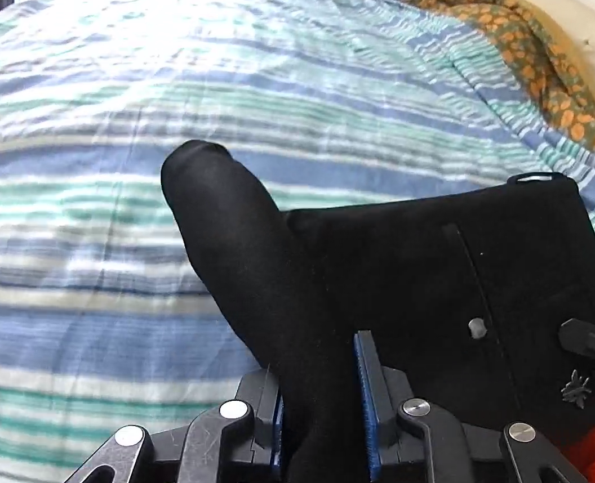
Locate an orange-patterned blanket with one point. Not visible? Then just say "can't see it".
<541, 48>
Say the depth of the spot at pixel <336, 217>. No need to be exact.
Approx. 0.20 m
